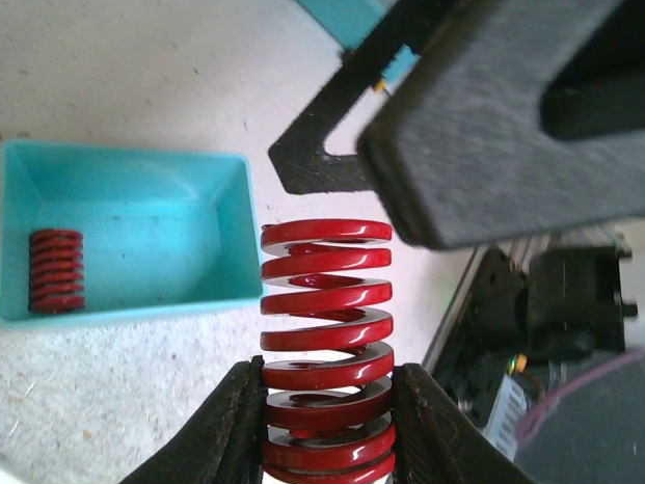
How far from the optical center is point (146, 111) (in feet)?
1.15

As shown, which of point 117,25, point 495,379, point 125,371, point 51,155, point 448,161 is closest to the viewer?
point 448,161

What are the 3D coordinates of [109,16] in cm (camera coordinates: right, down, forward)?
(-19.2, -20.4, 36.6)

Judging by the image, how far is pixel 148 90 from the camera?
358 millimetres

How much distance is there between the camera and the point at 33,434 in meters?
0.25

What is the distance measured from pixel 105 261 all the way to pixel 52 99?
0.14m

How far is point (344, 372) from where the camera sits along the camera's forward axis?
3.29 inches

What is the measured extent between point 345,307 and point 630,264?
10.32 inches

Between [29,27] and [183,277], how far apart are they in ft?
0.79

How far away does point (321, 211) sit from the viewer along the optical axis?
395 millimetres

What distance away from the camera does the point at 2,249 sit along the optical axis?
0.21m

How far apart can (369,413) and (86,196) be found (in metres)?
0.29

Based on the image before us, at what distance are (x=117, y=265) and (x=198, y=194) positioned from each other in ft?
0.27

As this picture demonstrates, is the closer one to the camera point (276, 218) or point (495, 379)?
point (276, 218)

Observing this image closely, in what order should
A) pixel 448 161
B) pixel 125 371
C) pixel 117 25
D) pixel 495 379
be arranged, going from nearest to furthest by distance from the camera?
pixel 448 161
pixel 125 371
pixel 117 25
pixel 495 379

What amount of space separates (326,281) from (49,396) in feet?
0.83

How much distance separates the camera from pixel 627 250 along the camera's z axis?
0.886 feet

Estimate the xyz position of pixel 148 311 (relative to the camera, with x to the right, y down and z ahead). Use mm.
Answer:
(-100, 40, 234)

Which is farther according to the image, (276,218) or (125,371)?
(276,218)

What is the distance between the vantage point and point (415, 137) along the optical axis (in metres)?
0.06

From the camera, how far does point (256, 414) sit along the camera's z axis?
3.03 inches

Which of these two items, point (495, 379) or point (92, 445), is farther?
point (495, 379)

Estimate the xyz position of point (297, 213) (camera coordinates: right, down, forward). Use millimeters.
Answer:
(-23, -27, 383)
